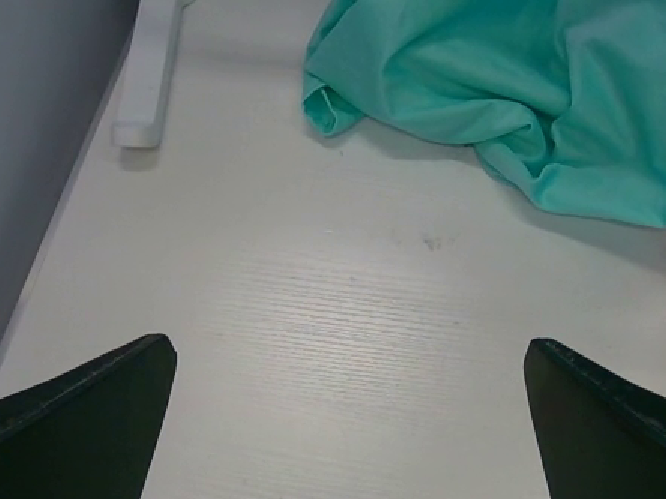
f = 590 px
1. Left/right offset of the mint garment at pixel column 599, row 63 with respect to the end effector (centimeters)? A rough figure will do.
16 cm to the right
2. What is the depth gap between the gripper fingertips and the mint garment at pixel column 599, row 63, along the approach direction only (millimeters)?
~275 mm
